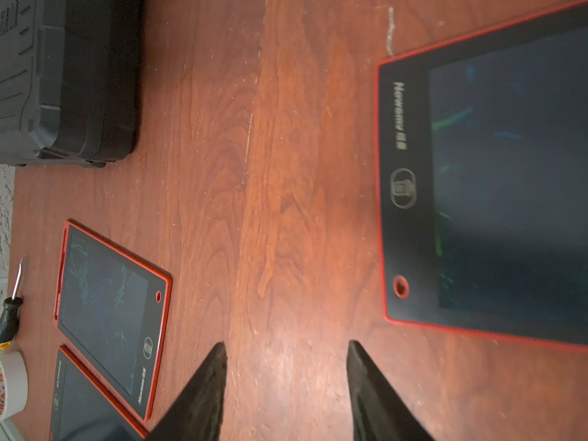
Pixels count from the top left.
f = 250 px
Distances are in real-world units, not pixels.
Input: Distance between the spot at <140, 285> and the spot at <318, 405> please
Roughly is fine.
Output: 8 inches
Input: How far away does the spot at <502, 343> sit from the point where this was shot? Roughly is fine.
Output: 5 inches
Input: Given the spot at <318, 405> and the spot at <219, 382>, return the one farther from the camera.
Output: the spot at <318, 405>
Input: does the spot at <428, 292> exceed 2 inches in distance from the camera
Return a boolean.
Output: true
Input: Please report the distance between the lens and the spot at <140, 285>. Roughly is fine.
Output: 10 inches
